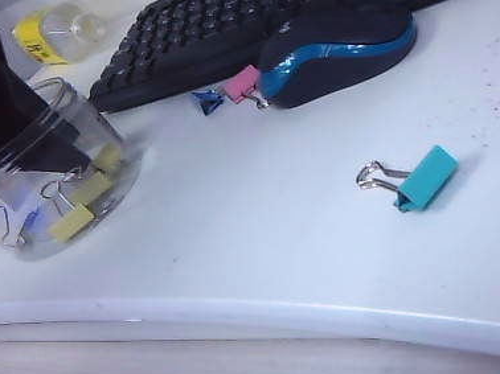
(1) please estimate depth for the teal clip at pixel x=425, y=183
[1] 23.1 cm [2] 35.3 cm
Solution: [1]
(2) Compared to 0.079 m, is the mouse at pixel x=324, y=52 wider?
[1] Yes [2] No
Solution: [2]
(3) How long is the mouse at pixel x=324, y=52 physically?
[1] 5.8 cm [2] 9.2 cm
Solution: [2]
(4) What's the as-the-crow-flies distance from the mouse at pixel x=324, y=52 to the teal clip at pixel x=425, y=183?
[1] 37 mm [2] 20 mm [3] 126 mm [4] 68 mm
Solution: [3]
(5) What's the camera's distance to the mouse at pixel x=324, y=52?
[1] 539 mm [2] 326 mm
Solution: [2]
